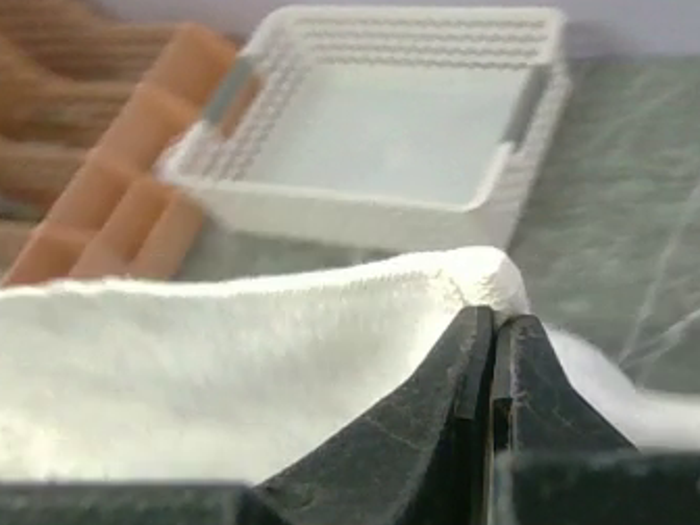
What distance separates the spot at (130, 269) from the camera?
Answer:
0.789 m
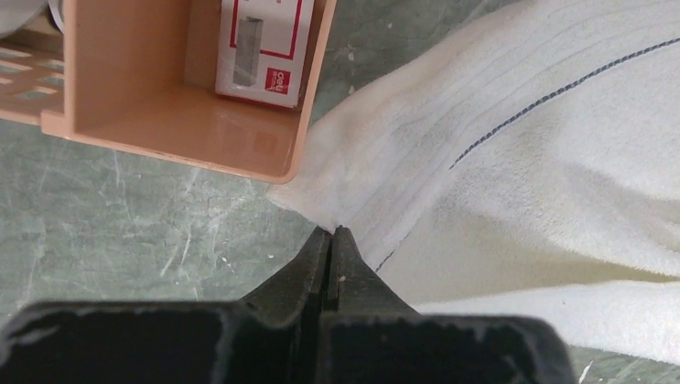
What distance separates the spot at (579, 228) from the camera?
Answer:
0.212 m
